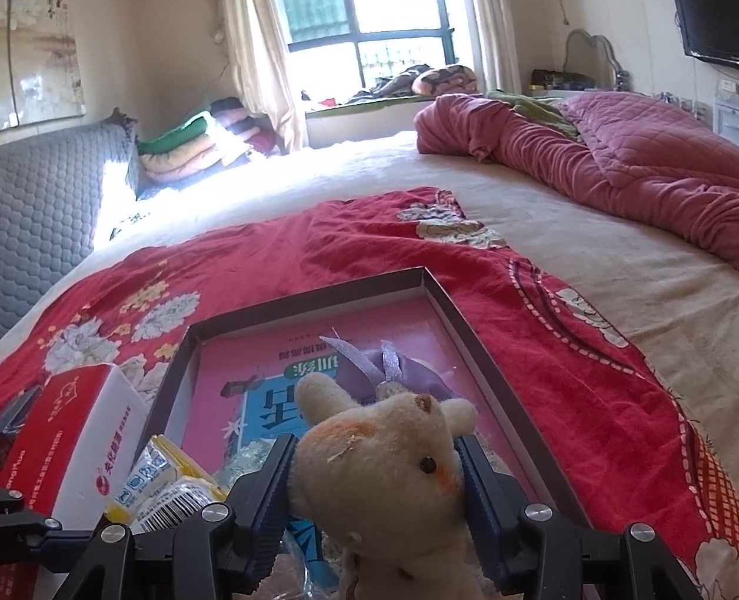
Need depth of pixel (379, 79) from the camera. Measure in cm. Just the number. 299.7
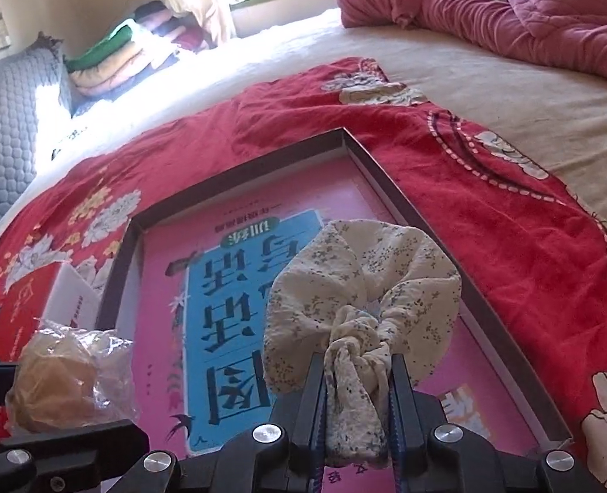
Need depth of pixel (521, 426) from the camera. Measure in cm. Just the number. 12.0
